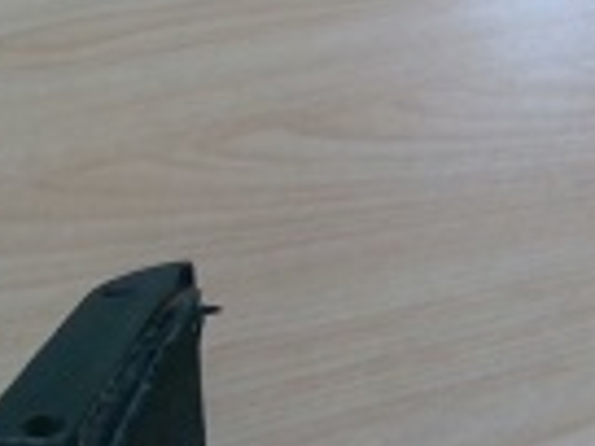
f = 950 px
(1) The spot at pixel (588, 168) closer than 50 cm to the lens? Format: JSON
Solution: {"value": true}
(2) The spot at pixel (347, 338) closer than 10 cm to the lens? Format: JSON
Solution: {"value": false}
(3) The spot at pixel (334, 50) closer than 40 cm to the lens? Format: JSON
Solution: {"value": true}
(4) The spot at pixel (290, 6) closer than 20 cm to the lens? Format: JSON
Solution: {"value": false}
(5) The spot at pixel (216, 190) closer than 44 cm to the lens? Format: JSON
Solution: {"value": true}
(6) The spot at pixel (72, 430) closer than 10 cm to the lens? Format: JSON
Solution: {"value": true}
